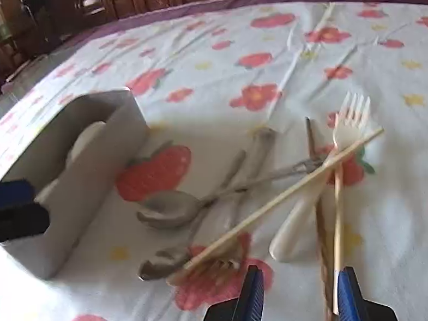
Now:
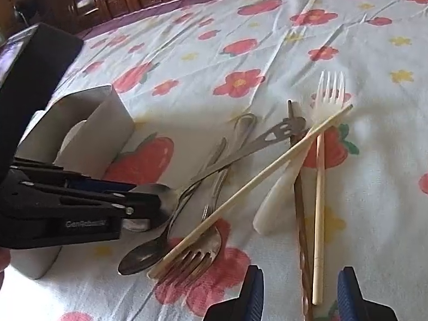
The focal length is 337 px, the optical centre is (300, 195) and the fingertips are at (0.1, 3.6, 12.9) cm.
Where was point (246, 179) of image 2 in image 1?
[269, 193]
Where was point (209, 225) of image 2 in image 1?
[232, 236]
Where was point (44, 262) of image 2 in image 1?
[55, 263]
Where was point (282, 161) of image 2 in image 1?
[307, 179]
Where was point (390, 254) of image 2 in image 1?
[404, 268]
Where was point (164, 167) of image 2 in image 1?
[182, 175]
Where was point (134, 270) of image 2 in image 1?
[153, 275]
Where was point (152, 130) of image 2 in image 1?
[168, 137]
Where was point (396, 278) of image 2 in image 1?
[410, 291]
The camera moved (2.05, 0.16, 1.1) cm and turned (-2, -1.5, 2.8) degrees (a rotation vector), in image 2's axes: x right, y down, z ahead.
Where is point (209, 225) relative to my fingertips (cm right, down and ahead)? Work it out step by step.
In image 1: (232, 236)
Lens distortion: small
Without the rotation = (232, 236) rotated by (2, 1.5, -2.8) degrees = (243, 227)
Parallax in x = 243 − 209 = 34 px
Pixels from centre = 243 − 300 = -57 px
Depth = (focal length × move right − pixels from centre × move ahead) ÷ parallax = (337 × 2.05 − (-57) × 1.1) ÷ 34 = (690.85 − (-62.7)) ÷ 34 = 753.55 ÷ 34 = 22.2 cm
Right of the camera ≈ -6.1 cm
Down from the camera ≈ 2.1 cm
Offset = (right, down, depth) − fingertips = (-6.1, 2.1, 22.2) − (0.1, 3.6, 12.9) = (-6.2, -1.5, 9.3) cm
Between the fingers? no
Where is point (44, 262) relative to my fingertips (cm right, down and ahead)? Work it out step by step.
In image 1: (55, 263)
Lens distortion: too large to triangulate
Depth ≈ 22.1 cm
Right of the camera ≈ -21.7 cm
Down from the camera ≈ 5.8 cm
Offset = (right, down, depth) − fingertips = (-21.7, 5.8, 22.1) − (0.1, 3.6, 12.9) = (-21.8, 2.2, 9.2) cm
Between the fingers? no
